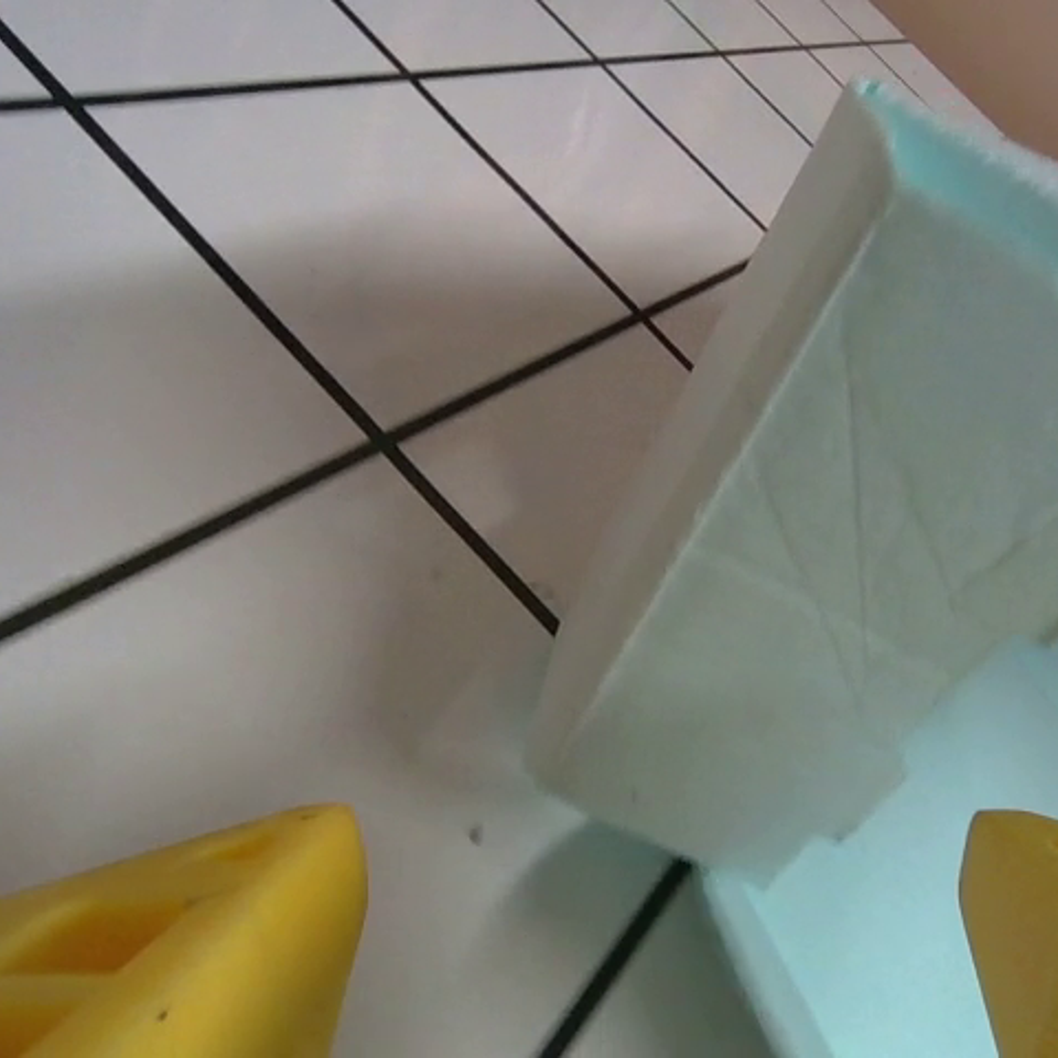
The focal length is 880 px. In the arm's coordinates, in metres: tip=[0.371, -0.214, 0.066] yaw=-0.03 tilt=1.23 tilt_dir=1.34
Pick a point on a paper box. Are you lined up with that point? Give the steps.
Paper box: pixel (920, 486)
Going straight down, the gripper lands at: (469, 972)
Error right in the image ≈ 0.012 m
Error up in the image ≈ 0.031 m
Image right, in the arm's axes = (cos(yaw), sin(yaw)) = (cos(-0.03), sin(-0.03)) = (1.000, -0.030)
Image up, in the arm's axes = (-sin(yaw), cos(yaw)) = (0.030, 1.000)
Move = error right × image right + error up × image up = 0.012 × (1.000, -0.030) + 0.031 × (0.030, 1.000) = (0.013, 0.031) m
Target = tip + move = (0.371, -0.214) + (0.013, 0.031) = (0.384, -0.183) m
Length of the move = √(0.013² + 0.031²) = 0.034 m
Lined up (within 0.02 m)? 0.034 ≥ 0.02, so no
